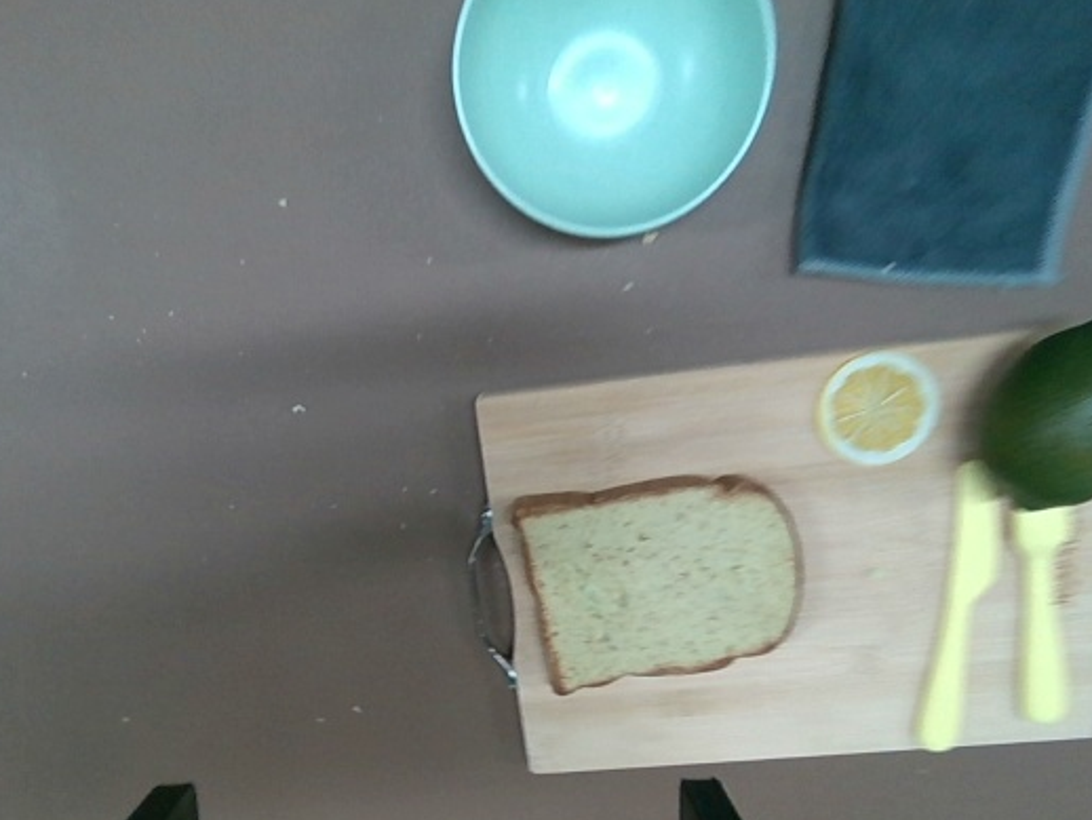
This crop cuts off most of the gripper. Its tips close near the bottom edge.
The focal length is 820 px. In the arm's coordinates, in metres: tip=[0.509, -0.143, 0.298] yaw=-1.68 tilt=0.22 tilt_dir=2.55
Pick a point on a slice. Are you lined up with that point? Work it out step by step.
Slice: pixel (663, 576)
Going straight down, the gripper lands at: (526, 441)
Error right in the picture ~ 0.074 m
Error up in the picture ~ -0.069 m
Picture right, in the arm's axes = (cos(yaw), sin(yaw)) = (cos(-1.68), sin(-1.68)) = (-0.109, -0.994)
Picture up, in the arm's axes = (-sin(yaw), cos(yaw)) = (0.994, -0.109)
Move = error right * picture right + error up * picture up = 0.074 * (-0.109, -0.994) + (-0.069) * (0.994, -0.109) = (-0.077, -0.066) m
Goal = tip + move = (0.509, -0.143) + (-0.077, -0.066) = (0.432, -0.209) m
Length of the move = sqrt((-0.077)**2 + (-0.066)**2) = 0.101 m
Lined up (within 0.02 m)? 0.101 >= 0.02, so no
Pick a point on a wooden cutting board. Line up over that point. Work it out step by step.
Wooden cutting board: pixel (835, 692)
Going straight down, the gripper lands at: (526, 441)
Error right in the picture ~ 0.179 m
Error up in the picture ~ -0.146 m
Picture right, in the arm's axes = (cos(yaw), sin(yaw)) = (cos(-1.68), sin(-1.68)) = (-0.109, -0.994)
Picture up, in the arm's axes = (-sin(yaw), cos(yaw)) = (0.994, -0.109)
Move = error right * picture right + error up * picture up = 0.179 * (-0.109, -0.994) + (-0.146) * (0.994, -0.109) = (-0.165, -0.162) m
Goal = tip + move = (0.509, -0.143) + (-0.165, -0.162) = (0.344, -0.305) m
Length of the move = sqrt((-0.165)**2 + (-0.162)**2) = 0.231 m
Lined up already (within 0.02 m)? 0.231 >= 0.02, so no
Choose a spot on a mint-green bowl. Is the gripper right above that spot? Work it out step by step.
Mint-green bowl: pixel (610, 104)
Going straight down, the gripper lands at: (526, 441)
Error right in the picture ~ 0.039 m
Error up in the picture ~ 0.164 m
Picture right, in the arm's axes = (cos(yaw), sin(yaw)) = (cos(-1.68), sin(-1.68)) = (-0.109, -0.994)
Picture up, in the arm's axes = (-sin(yaw), cos(yaw)) = (0.994, -0.109)
Move = error right * picture right + error up * picture up = 0.039 * (-0.109, -0.994) + 0.164 * (0.994, -0.109) = (0.159, -0.057) m
Goal = tip + move = (0.509, -0.143) + (0.159, -0.057) = (0.668, -0.200) m
Length of the move = sqrt(0.159**2 + (-0.057)**2) = 0.169 m
Lined up (within 0.02 m)? 0.169 >= 0.02, so no
